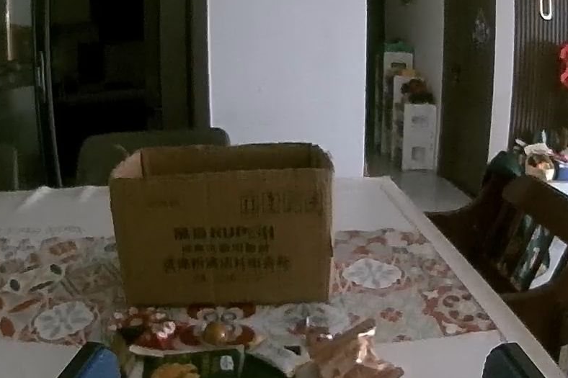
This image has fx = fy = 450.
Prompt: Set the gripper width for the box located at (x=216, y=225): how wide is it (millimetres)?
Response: 227 millimetres

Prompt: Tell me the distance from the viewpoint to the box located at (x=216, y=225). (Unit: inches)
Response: 17.5 inches

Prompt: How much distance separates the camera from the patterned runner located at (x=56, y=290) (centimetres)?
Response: 50.1 centimetres

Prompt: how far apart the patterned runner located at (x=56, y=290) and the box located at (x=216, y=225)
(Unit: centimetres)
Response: 24.9 centimetres

